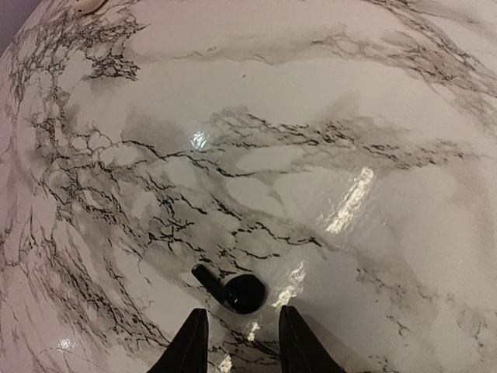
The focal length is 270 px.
forward gap from fingertips along the tool axis to the black oval earbud: 10 millimetres
fingertip aim correction toward the black oval earbud: 1 millimetre to the left; 4 millimetres up
